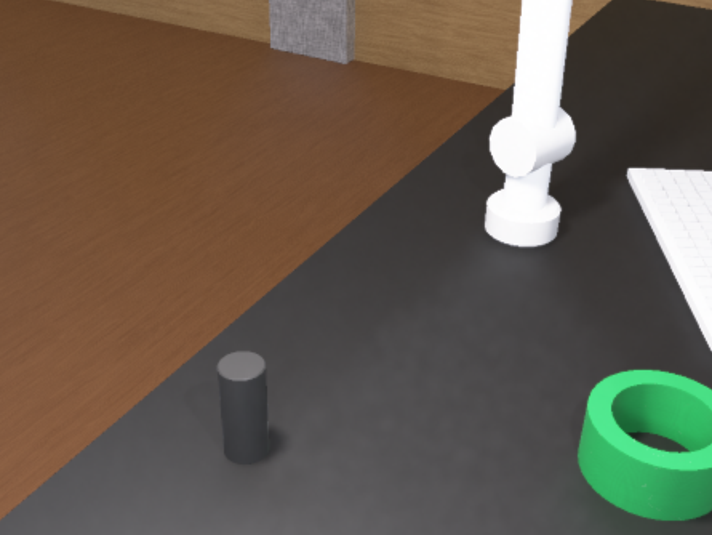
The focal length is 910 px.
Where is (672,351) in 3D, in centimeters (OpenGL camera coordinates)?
(28.0, -7.4, -78.6)

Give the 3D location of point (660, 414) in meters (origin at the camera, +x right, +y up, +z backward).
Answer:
(0.233, -0.112, -0.682)

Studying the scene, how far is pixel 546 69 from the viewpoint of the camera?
0.86m

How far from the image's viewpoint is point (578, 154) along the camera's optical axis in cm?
114.7

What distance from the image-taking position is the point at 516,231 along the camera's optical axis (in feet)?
3.04

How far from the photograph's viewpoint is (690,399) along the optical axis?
2.171 ft

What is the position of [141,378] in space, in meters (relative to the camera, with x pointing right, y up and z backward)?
(-0.457, -0.238, -1.965)

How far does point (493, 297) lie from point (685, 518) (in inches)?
11.80

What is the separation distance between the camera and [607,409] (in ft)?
2.11

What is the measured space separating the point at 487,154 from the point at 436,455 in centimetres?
55.8

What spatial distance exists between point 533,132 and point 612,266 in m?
0.16

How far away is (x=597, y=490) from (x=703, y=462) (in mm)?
79

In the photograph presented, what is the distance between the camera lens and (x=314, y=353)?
2.548 ft

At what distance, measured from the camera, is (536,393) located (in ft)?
2.41

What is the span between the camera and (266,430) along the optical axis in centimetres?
65.5

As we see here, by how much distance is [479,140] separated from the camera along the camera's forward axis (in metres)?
1.18
